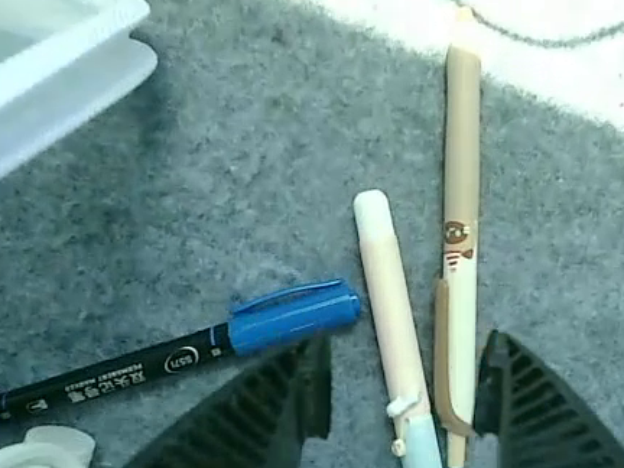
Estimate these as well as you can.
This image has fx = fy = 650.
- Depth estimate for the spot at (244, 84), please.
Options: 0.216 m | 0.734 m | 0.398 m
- 0.216 m
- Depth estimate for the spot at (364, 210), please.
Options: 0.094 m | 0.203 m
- 0.203 m
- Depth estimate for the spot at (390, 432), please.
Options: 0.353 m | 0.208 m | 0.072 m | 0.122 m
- 0.208 m
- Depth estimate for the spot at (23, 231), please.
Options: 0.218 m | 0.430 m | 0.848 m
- 0.218 m
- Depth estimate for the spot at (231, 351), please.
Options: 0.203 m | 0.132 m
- 0.203 m
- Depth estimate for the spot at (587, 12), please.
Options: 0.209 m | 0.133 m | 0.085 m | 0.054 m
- 0.209 m
